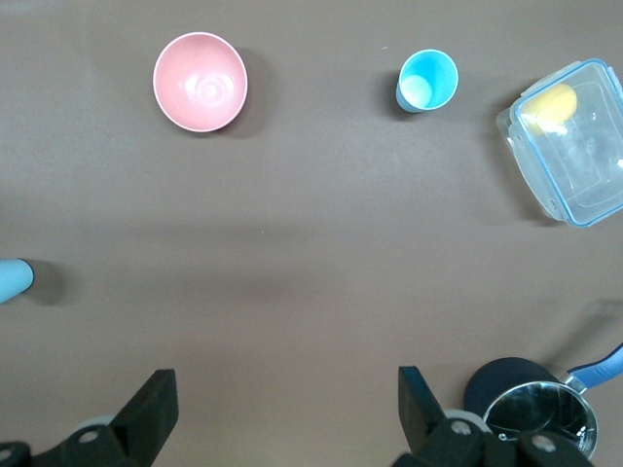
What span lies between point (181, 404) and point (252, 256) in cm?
29.7

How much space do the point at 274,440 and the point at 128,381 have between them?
27.4 cm

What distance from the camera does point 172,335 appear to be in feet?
2.09

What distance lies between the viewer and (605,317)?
23.94 inches

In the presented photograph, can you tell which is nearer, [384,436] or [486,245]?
[486,245]

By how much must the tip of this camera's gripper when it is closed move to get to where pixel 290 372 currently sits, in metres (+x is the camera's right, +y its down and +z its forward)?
(-0.029, 0.174, 0.476)

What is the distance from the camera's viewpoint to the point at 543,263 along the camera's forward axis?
0.60 metres

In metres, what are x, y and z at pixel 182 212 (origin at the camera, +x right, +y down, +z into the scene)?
(-0.211, -0.036, 0.606)

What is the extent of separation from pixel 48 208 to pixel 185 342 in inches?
12.40

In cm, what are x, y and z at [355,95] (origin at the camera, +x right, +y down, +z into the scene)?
(6.4, -21.1, 57.0)

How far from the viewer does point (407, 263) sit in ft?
1.99

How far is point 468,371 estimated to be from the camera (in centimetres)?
63.1

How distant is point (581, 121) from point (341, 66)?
0.34 metres

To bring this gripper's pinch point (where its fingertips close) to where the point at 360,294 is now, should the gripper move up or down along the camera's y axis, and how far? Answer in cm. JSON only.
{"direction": "down", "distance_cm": 3.7}

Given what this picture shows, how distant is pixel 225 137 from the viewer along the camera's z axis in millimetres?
586

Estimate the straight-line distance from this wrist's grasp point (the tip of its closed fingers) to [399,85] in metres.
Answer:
0.45

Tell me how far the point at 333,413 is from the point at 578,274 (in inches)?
18.32

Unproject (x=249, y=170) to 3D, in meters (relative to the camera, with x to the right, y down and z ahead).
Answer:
(-0.101, -0.101, 0.592)

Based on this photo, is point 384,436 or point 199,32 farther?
point 384,436

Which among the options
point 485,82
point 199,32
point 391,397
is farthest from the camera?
point 391,397

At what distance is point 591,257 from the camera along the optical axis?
595mm

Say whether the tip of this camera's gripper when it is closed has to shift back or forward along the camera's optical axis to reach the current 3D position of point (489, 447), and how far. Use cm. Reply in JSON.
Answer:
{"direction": "back", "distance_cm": 6.4}

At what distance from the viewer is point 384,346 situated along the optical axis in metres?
0.63

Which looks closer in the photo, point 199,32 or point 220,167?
point 199,32

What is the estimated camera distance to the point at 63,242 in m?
0.62

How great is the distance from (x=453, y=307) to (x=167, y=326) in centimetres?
47.7

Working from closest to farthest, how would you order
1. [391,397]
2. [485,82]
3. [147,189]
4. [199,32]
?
[199,32] < [485,82] < [147,189] < [391,397]
